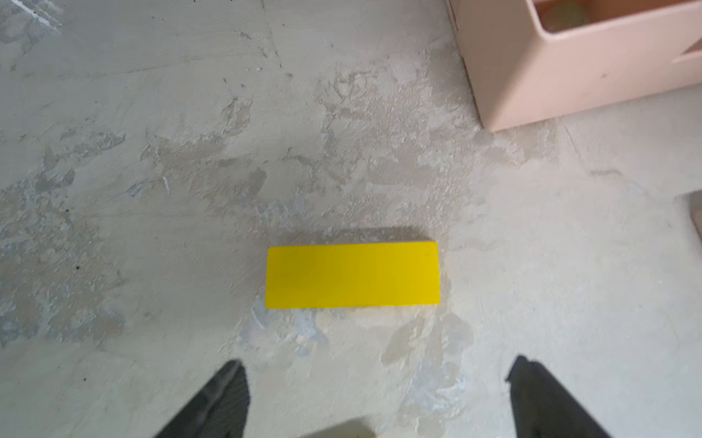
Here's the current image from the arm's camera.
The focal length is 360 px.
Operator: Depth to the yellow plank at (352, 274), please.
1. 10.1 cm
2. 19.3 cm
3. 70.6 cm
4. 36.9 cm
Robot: 2.
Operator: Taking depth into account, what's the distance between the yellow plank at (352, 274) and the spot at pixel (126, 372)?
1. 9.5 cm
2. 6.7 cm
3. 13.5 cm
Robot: 3.
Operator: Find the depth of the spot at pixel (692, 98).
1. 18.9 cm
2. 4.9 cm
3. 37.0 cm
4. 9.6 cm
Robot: 1.
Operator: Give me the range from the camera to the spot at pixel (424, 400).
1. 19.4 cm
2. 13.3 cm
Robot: 1.
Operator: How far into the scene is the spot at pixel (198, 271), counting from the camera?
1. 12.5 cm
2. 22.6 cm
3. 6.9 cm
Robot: 2.
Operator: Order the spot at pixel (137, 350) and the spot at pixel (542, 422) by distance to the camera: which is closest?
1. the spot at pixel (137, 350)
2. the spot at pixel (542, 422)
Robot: 2.
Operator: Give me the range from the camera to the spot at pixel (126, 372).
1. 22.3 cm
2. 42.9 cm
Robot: 1.
